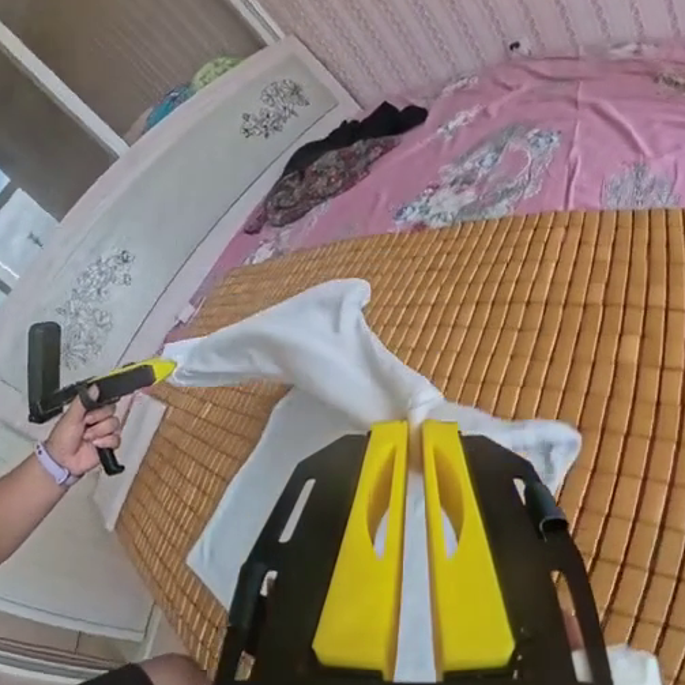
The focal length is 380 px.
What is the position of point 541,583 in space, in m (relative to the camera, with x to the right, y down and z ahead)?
(0.036, 0.044, 0.054)

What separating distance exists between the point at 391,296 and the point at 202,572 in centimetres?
55.8

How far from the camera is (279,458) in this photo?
562 millimetres

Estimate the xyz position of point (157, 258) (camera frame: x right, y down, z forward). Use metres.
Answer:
(-0.681, -0.324, 1.342)

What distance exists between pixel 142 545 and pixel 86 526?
0.76 m

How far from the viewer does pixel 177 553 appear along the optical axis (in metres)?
0.60

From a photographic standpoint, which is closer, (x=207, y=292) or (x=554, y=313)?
(x=554, y=313)

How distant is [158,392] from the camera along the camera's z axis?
109.8 cm

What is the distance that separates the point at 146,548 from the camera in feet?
2.25

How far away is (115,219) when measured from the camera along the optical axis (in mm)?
1250

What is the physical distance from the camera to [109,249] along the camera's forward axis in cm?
124.3

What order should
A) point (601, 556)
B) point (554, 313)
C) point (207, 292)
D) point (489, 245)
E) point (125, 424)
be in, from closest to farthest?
1. point (601, 556)
2. point (554, 313)
3. point (489, 245)
4. point (125, 424)
5. point (207, 292)

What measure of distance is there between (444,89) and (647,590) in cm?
175.5

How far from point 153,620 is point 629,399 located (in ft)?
5.89

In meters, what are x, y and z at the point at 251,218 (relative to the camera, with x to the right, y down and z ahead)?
(-0.374, -0.500, 1.518)

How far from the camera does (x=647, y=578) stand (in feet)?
0.66

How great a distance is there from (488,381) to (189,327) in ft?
3.53

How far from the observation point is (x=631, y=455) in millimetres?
273

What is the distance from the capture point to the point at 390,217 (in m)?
0.87

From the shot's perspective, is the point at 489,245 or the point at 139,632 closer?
the point at 489,245

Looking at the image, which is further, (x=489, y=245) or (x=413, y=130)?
(x=413, y=130)

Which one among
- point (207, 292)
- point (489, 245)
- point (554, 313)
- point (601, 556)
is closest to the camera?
point (601, 556)

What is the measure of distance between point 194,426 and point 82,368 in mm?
678
